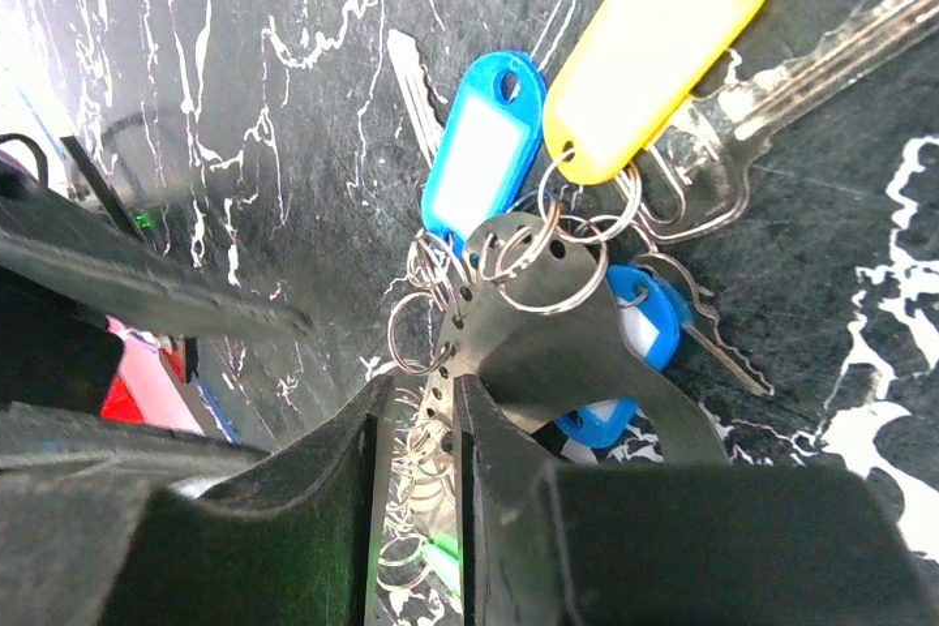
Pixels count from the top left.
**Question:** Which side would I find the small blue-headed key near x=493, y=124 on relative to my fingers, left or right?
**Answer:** right

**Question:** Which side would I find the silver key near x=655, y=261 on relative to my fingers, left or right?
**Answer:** right

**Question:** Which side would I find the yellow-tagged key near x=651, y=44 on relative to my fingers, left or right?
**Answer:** right

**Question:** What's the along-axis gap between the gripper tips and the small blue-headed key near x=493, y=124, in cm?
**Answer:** 2.2

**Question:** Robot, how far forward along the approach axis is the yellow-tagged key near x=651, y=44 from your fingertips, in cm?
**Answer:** 0.6

